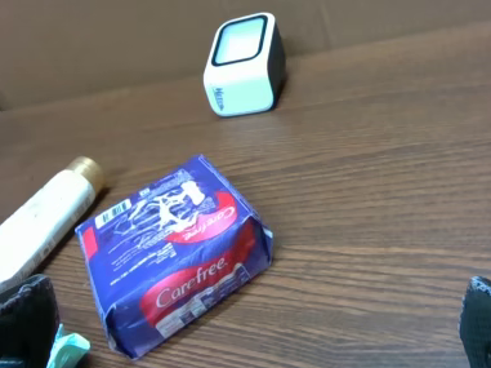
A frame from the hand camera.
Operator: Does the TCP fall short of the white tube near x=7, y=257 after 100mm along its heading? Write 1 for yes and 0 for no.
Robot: 1
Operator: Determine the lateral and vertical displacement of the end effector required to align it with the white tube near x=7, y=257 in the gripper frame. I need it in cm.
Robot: left: 23.2; down: 18.2
